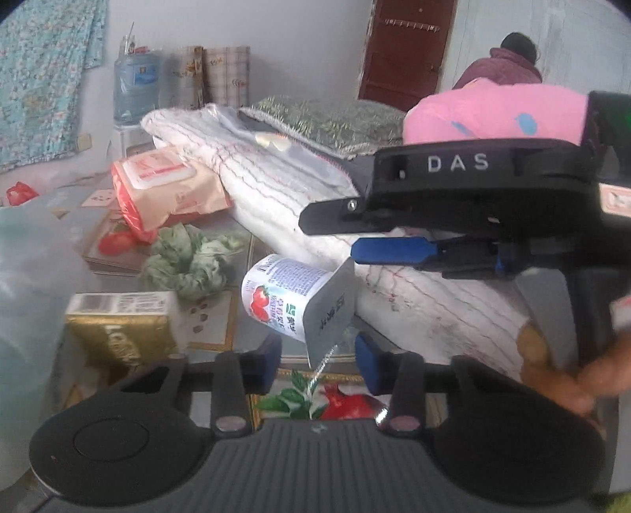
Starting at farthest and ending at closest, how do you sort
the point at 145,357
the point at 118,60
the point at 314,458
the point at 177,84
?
the point at 177,84, the point at 118,60, the point at 145,357, the point at 314,458

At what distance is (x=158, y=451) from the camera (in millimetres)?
45

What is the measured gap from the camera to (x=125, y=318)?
0.454 feet

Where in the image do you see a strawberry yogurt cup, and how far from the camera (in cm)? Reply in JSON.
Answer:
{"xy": [284, 296], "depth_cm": 17.9}

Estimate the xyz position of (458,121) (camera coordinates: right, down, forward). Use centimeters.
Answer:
(27.3, -28.5, 46.8)

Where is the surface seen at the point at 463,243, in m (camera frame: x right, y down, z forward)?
(0.090, -0.016, 0.166)

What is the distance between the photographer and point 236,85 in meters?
1.422

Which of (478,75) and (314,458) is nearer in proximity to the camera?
(314,458)

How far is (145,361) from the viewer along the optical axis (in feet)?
0.531

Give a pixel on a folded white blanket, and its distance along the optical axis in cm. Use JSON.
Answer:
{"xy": [276, 190], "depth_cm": 28.2}

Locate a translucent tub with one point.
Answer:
(28, 300)

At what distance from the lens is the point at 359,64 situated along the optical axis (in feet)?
7.018

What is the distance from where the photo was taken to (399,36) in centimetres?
182.0

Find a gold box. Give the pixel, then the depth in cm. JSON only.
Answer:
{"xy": [122, 332], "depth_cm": 14.1}

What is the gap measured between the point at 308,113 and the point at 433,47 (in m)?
2.130

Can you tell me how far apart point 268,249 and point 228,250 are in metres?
0.063

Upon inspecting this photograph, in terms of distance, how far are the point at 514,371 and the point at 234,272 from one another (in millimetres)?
242

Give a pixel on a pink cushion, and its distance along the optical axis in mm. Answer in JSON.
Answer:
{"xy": [497, 115], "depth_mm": 470}

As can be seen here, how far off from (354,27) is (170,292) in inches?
105.43

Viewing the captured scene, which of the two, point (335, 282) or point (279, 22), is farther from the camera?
point (279, 22)

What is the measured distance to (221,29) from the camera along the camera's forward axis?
4.056 ft

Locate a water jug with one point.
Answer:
(134, 87)

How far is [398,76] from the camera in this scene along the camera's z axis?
203.4cm
